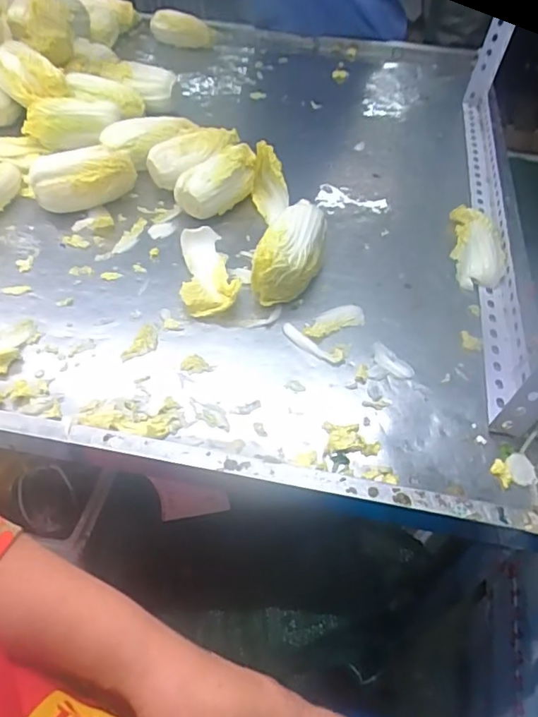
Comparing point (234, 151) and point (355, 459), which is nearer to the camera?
point (355, 459)

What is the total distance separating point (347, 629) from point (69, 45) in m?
0.96

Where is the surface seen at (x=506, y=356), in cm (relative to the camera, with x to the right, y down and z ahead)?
(25.7, -0.2, 57.3)

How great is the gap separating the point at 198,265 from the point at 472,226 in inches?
14.56

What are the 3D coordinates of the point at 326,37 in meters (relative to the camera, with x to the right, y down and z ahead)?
(0.120, -0.671, 1.105)

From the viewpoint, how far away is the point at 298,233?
2.008 ft

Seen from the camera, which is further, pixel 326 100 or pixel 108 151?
pixel 326 100

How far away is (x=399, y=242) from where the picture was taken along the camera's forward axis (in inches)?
27.94

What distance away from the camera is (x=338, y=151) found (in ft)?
2.88

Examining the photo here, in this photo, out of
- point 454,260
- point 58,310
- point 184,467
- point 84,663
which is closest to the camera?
point 84,663

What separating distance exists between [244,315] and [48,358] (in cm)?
22.1

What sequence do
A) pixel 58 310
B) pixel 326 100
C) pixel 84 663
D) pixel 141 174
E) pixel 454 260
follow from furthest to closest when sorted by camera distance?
pixel 326 100 > pixel 141 174 > pixel 454 260 > pixel 58 310 > pixel 84 663

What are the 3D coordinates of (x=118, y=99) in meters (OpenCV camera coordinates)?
(-0.243, -0.418, 0.855)

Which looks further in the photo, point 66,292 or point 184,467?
point 66,292

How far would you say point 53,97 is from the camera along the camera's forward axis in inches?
31.96

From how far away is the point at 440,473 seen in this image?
1.606 ft

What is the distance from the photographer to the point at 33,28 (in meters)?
0.86

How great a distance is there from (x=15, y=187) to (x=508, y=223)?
664 mm

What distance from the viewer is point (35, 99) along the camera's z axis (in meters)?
0.83

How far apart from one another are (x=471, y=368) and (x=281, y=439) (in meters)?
0.23

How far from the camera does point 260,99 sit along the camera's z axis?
97.7cm

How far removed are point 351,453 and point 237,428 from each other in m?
0.11

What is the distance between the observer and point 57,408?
0.52m
